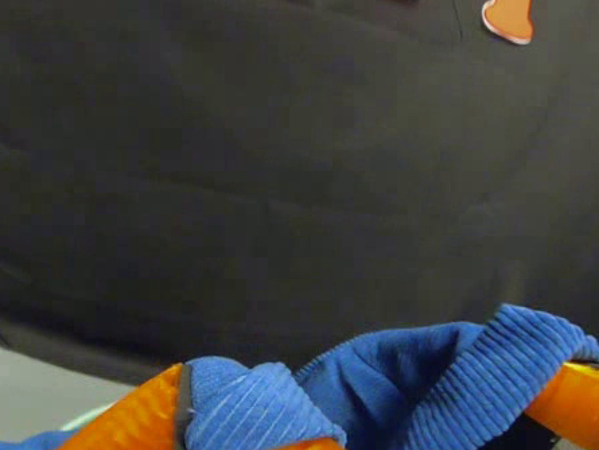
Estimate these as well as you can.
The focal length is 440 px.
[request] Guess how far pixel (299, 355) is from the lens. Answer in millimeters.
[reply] 998 mm
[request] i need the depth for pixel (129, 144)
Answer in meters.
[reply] 0.667 m
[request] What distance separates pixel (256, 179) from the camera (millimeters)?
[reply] 737 mm
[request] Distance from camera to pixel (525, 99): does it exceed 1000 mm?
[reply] no
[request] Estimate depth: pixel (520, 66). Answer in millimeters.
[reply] 720 mm
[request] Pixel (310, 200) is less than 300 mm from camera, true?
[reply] no
